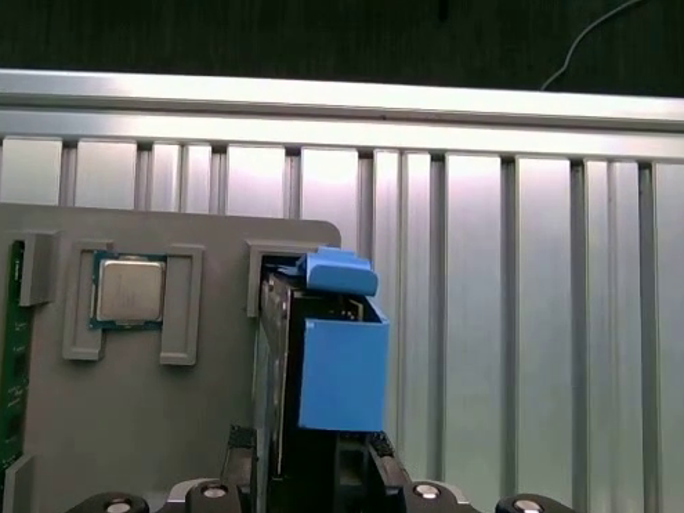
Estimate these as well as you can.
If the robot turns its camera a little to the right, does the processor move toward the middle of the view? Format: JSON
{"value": "no"}
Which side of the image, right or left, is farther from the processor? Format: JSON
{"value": "right"}
